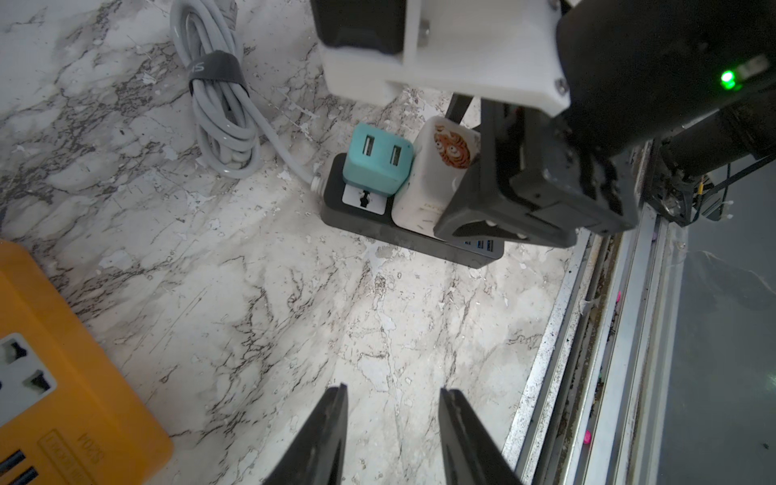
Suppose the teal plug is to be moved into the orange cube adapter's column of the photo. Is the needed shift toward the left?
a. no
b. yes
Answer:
b.
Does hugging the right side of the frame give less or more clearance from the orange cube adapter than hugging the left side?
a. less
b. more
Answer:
b.
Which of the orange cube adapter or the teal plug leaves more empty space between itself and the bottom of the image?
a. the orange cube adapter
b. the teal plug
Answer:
b.
